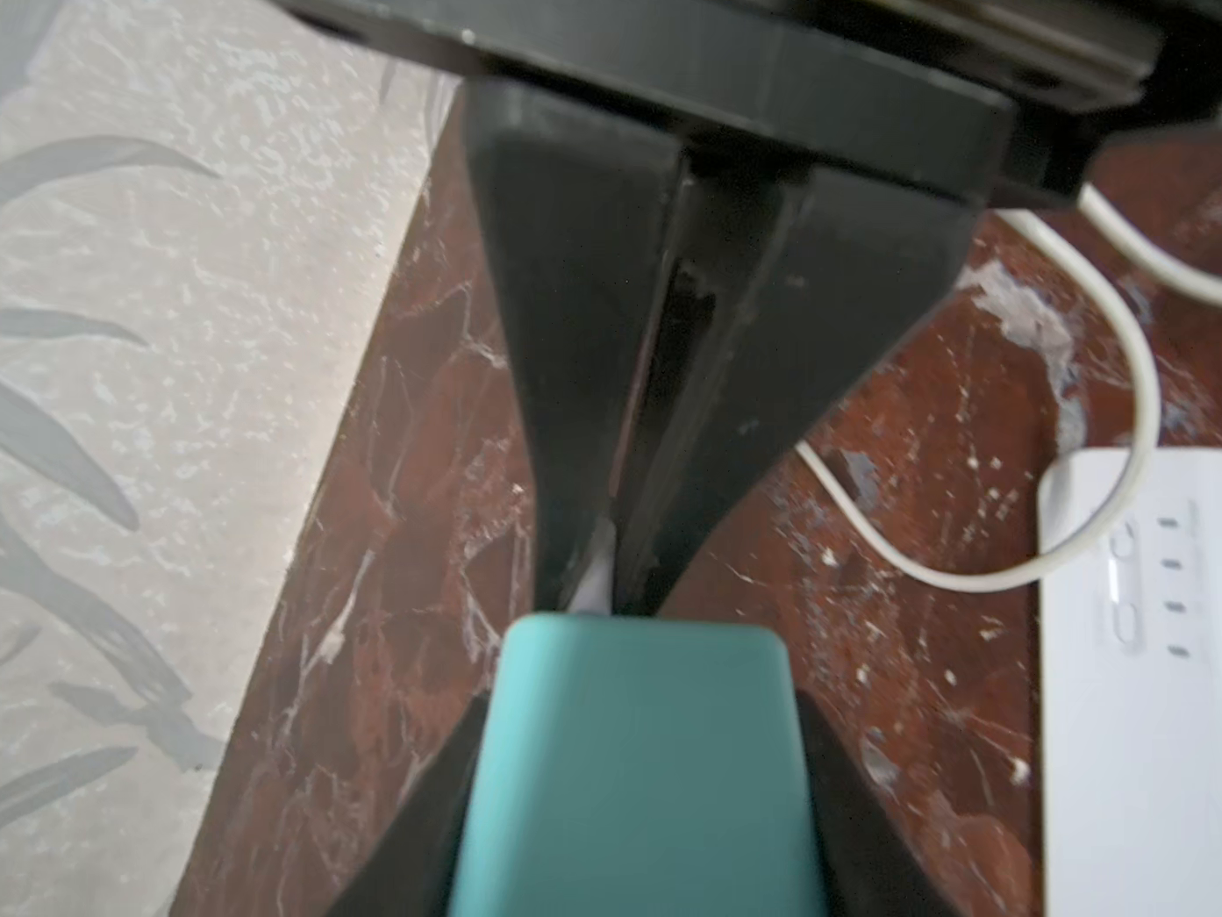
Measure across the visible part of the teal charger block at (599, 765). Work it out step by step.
Real size: about 4.0 cm
Edge pixels: (476, 765), (805, 765)
Size in the image = 805 - 476 = 329 px
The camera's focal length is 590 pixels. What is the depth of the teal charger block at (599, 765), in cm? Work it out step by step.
Depth = focal length * real size / size in the image = 590 * 4.0 / 329 = 7.2 cm
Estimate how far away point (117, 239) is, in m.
0.399
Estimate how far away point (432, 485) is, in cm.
33.5
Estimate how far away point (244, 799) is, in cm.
35.1
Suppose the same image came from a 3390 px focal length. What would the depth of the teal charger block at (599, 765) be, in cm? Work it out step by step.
Depth = focal length * real size / size in the image = 3390 * 4.0 / 329 = 41.2 cm
